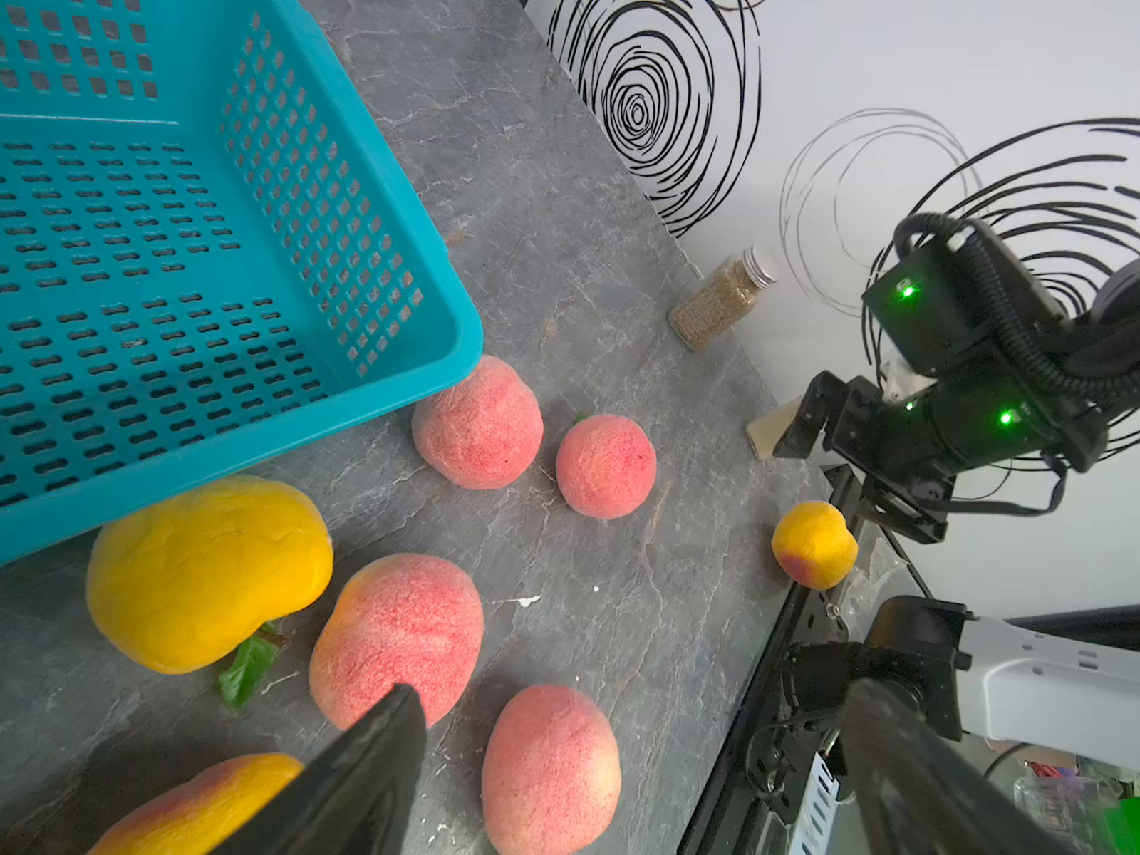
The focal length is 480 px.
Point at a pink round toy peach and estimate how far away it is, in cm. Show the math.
Position in the image: (605, 461)
Endpoints: (556, 467), (656, 467)
Size in the image = 656 − 556 = 100 px
Real size ≈ 7.0 cm
Depth = focal length × real size / size in the image = 480 × 7.0 / 100 = 33.6 cm
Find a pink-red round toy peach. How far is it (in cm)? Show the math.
Position in the image: (405, 625)
Endpoints: (332, 614), (468, 681)
Size in the image = √((468 − 332)² + (681 − 614)²) = 152 px
Real size ≈ 6.7 cm
Depth = focal length × real size / size in the image = 480 × 6.7 / 152 = 21.2 cm
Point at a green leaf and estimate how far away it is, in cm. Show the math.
Position in the image: (239, 681)
Endpoints: (225, 700), (274, 627)
Size in the image = √((274 − 225)² + (700 − 627)²) = 88 px
Real size ≈ 4.0 cm
Depth = focal length × real size / size in the image = 480 × 4.0 / 88 = 21.8 cm
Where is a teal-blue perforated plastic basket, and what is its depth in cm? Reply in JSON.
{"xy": [211, 295], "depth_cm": 26.7}
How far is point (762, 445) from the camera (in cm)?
53.3
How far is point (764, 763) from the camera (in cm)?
38.0
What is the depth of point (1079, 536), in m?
0.550
